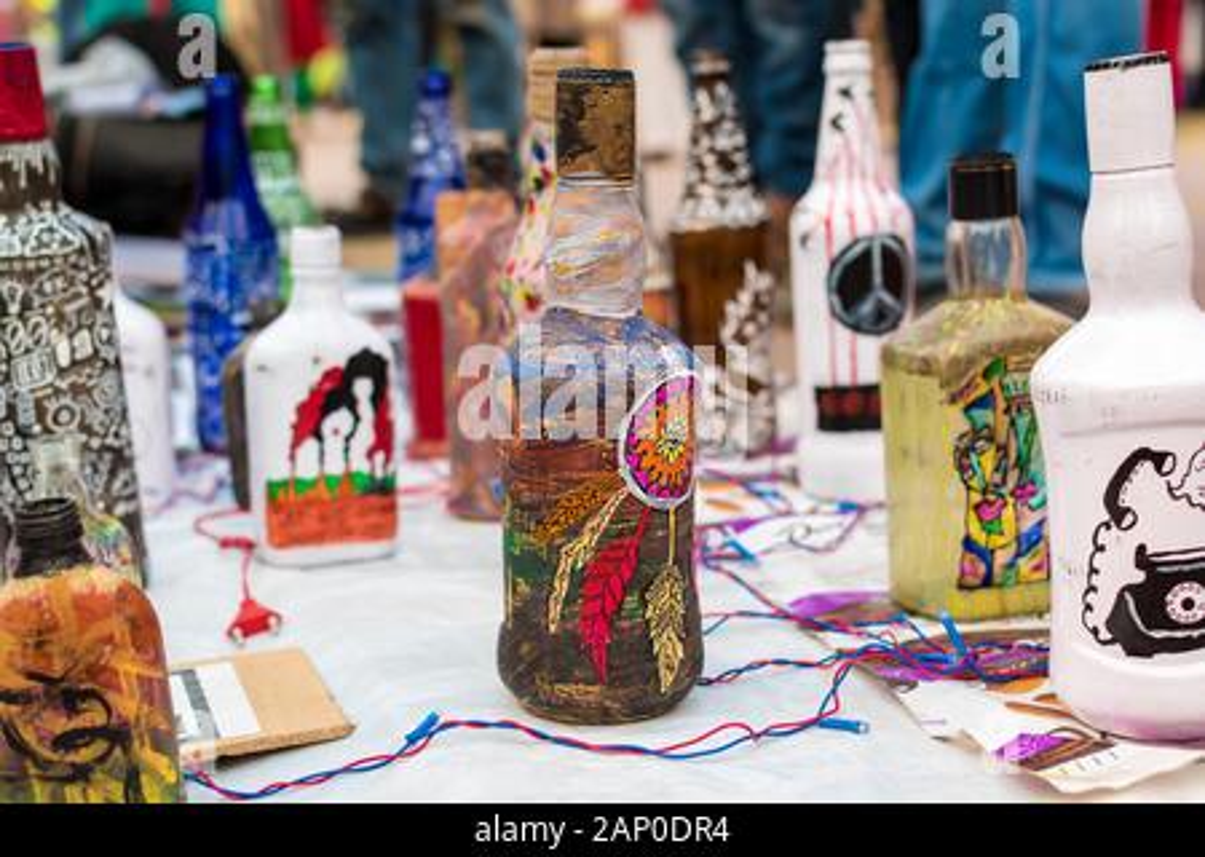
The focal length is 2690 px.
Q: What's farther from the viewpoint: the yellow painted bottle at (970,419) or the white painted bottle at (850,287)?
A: The white painted bottle
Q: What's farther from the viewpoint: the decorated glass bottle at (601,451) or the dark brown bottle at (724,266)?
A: The dark brown bottle
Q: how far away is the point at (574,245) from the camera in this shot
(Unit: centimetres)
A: 122.2 centimetres
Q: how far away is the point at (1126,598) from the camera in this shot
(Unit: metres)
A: 1.175 metres
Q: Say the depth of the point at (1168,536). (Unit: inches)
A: 46.2 inches
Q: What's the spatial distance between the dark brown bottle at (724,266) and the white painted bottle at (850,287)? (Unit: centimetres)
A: 14.5 centimetres
